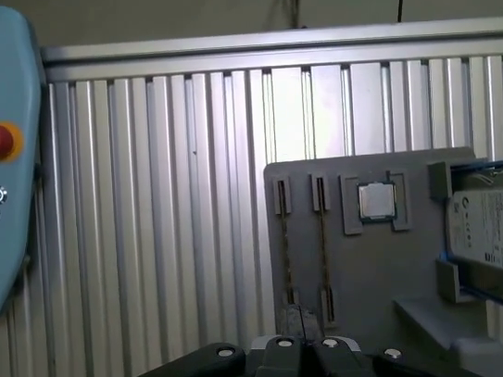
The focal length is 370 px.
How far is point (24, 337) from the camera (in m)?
0.37
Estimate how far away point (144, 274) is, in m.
0.37
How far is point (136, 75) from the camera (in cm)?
36.7
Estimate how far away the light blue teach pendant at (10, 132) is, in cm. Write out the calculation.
Actual span ≈ 26.0 cm
Edges: (10, 8), (10, 291)
Apparent span = 291 - 8 = 283 px
Depth = focal length * actual span / apparent span = 370 * 26.0 / 283 = 34.0 cm
